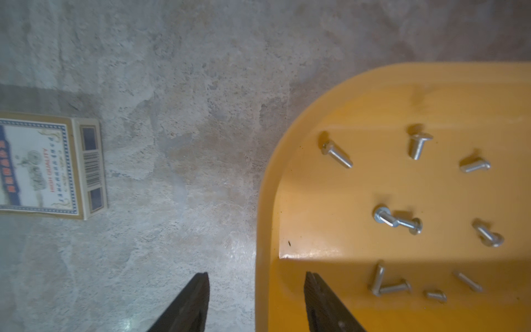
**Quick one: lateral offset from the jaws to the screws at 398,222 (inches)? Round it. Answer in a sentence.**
In the left-right direction, the screws at 398,222 is displaced from the claw by 4 inches right.

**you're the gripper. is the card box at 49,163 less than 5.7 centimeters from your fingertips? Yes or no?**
No.

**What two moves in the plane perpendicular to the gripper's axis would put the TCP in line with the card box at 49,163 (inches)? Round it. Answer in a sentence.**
Aligning the claw with the card box at 49,163 in the gripper's frame takes 5 inches left and 2 inches up.

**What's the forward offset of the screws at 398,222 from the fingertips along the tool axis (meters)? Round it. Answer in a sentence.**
The approach-axis offset between the TCP and the screws at 398,222 is 0.04 meters.

